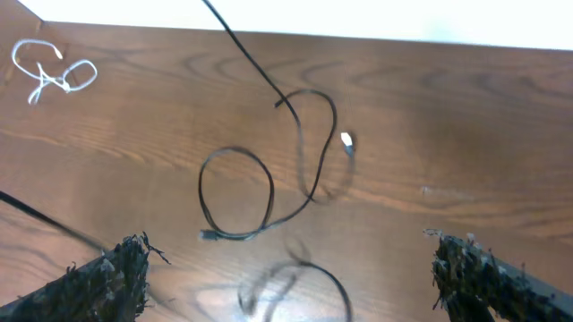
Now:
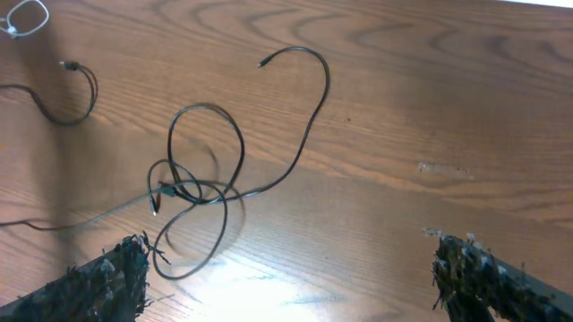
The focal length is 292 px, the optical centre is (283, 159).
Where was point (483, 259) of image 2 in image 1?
on the gripper
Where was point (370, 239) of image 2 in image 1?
[380, 259]
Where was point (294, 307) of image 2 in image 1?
out of view
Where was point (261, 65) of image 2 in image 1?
[276, 106]
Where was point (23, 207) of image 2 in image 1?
[64, 237]
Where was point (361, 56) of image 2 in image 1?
[362, 96]
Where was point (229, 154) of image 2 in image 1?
[249, 184]
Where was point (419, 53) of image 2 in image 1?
[413, 91]
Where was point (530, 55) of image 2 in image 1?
[512, 89]
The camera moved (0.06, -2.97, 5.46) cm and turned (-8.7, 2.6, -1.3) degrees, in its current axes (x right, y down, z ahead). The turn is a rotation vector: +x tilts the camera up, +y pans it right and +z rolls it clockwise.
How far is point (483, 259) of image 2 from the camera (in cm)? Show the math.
Match in image 1: it moves with the camera, so can't triangulate
Estimated depth ≈ 7.4 cm
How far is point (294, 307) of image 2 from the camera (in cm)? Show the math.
Match in image 1: out of view, so can't triangulate
Estimated depth ≈ 44.8 cm
